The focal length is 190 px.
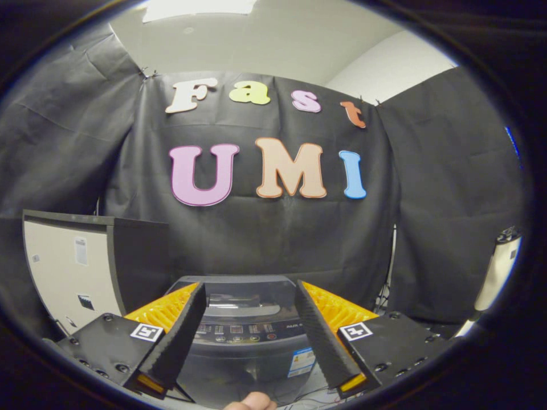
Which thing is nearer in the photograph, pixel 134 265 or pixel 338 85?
pixel 134 265

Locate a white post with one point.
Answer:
(496, 273)

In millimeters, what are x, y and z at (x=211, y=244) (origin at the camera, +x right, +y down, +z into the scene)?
(-252, 182, 714)

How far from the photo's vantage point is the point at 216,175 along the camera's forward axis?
73.2 centimetres

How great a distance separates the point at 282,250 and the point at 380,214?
1.950ft

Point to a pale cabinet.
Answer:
(69, 273)

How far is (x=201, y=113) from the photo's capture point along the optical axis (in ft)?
2.50

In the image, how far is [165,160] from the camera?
705 millimetres

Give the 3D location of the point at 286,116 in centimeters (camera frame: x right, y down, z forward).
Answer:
(7.9, -52.6, 86.6)

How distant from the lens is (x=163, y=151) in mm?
711

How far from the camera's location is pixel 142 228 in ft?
1.11

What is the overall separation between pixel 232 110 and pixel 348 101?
2.842 ft

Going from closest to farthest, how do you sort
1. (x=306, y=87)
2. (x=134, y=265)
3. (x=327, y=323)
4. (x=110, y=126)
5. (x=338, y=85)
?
(x=327, y=323), (x=134, y=265), (x=110, y=126), (x=306, y=87), (x=338, y=85)

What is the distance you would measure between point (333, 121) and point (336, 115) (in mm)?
78

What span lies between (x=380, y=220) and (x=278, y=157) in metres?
0.66

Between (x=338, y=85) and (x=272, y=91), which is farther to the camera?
(x=338, y=85)

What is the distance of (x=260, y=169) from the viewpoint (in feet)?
2.58

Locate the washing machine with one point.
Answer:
[245, 341]

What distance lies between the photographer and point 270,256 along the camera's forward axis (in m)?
0.77

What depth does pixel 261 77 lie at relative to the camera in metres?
0.91
